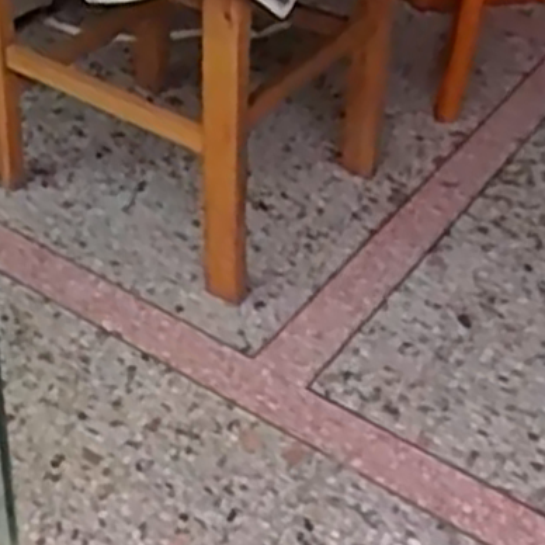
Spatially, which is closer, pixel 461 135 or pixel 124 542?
pixel 124 542

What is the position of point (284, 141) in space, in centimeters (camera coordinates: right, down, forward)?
(1.6, -18.0, 143.0)

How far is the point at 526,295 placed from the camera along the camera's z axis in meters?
1.252

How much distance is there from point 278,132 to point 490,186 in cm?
28.8

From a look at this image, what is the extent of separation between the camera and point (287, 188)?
1355 mm

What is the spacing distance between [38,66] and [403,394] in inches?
21.58

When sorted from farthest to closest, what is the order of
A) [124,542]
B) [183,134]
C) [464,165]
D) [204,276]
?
[464,165], [204,276], [183,134], [124,542]

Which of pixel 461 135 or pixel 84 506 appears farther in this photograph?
pixel 461 135

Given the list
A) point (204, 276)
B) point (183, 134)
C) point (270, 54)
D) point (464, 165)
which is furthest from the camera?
point (270, 54)

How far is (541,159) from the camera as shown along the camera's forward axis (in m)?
1.421

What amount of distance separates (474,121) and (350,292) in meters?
0.387

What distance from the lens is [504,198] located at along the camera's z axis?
135.8 centimetres

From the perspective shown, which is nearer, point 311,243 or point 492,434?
point 492,434

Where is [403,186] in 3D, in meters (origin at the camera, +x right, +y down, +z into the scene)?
(0.169, -0.113, 1.378)

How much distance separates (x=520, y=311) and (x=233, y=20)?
0.491 metres

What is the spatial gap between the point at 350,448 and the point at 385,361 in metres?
0.125

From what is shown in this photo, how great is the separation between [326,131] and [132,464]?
24.07 inches

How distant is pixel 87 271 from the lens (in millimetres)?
1212

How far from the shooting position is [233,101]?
103.6cm

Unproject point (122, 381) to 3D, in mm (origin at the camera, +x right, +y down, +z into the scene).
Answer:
(-157, 114, 1095)

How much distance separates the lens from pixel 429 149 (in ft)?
4.742

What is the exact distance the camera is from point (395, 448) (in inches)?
42.19

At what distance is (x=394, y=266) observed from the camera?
127.6 centimetres
